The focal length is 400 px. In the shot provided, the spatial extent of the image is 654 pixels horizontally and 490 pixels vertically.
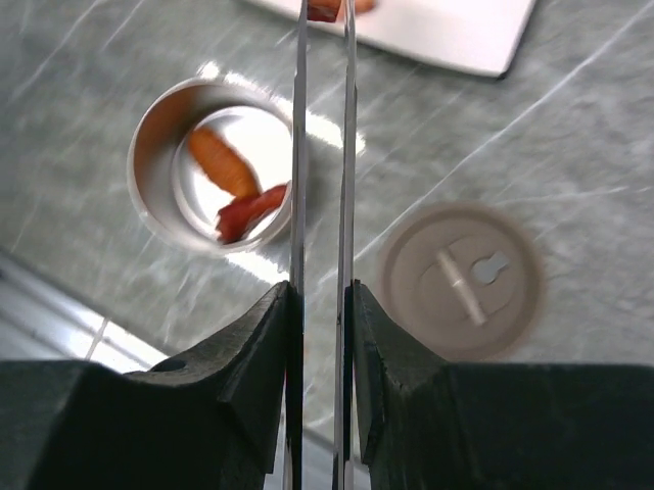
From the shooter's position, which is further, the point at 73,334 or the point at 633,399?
the point at 73,334

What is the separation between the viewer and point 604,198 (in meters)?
0.275

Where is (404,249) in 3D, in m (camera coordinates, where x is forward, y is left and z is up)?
(0.281, -0.048, -0.005)

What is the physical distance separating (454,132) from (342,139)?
3.14 inches

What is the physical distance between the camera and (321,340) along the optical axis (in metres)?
0.304

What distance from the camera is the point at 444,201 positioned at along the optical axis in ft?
0.946

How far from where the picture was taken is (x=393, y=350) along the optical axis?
84 mm

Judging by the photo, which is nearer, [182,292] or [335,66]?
[335,66]

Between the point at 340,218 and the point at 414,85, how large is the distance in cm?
11.0

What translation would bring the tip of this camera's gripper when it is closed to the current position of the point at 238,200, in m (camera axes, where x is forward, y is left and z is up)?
(0.131, 0.062, 0.048)

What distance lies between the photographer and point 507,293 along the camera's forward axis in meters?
0.270

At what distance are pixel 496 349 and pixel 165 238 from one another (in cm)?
25.9

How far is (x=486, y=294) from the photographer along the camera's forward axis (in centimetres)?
27.0

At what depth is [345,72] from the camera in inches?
11.31

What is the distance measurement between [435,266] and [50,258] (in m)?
0.309

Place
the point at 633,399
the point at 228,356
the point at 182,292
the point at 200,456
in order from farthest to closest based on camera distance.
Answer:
the point at 182,292, the point at 228,356, the point at 200,456, the point at 633,399

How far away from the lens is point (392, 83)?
11.39 inches

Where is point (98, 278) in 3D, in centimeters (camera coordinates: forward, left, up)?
(32.4, 19.2, -2.9)

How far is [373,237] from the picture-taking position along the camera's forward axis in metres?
0.296

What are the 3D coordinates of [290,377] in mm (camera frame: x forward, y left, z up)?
(131, 14, -44)

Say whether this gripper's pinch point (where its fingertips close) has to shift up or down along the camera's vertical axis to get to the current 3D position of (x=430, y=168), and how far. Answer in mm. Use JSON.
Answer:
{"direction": "up", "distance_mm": 72}

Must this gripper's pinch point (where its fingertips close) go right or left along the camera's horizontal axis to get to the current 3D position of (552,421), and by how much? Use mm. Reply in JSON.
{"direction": "right", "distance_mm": 22}

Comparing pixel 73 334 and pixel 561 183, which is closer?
pixel 561 183

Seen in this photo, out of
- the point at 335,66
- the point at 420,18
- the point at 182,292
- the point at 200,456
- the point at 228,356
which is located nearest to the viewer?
the point at 200,456

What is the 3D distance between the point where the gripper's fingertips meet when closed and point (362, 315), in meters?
0.043

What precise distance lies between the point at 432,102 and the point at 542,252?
13.2 cm

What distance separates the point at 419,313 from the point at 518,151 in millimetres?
134
